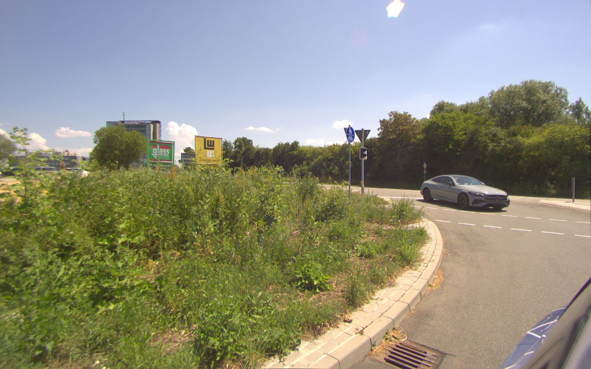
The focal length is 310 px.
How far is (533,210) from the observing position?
12.8 meters

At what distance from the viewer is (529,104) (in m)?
40.1

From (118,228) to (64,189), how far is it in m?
1.20

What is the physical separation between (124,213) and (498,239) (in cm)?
817

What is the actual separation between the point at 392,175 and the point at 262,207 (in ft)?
130

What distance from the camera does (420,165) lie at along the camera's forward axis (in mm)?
41085

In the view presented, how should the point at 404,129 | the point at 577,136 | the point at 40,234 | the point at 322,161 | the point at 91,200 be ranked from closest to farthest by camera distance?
the point at 40,234 → the point at 91,200 → the point at 577,136 → the point at 404,129 → the point at 322,161

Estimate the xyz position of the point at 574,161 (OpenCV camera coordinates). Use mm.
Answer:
(27174, -1770, 29313)

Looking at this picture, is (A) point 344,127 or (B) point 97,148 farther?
(B) point 97,148

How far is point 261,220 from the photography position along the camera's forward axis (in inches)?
252

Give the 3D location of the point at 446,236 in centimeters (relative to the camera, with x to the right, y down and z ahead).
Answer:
(392, 134, 773)

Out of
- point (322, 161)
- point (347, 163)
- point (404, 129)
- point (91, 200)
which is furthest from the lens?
point (322, 161)

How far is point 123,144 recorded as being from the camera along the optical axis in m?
42.1

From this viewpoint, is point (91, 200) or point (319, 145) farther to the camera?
point (319, 145)

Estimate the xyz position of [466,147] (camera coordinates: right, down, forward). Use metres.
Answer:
(21.29, -3.94, 37.12)

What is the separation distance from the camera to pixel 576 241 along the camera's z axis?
23.6ft

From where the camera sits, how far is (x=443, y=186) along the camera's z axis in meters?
15.0

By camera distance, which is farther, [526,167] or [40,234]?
[526,167]

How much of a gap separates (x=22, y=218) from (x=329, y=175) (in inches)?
1905

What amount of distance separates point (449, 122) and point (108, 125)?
149ft

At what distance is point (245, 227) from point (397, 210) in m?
5.83

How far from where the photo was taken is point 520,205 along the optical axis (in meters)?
14.4

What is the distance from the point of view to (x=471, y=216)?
35.8ft
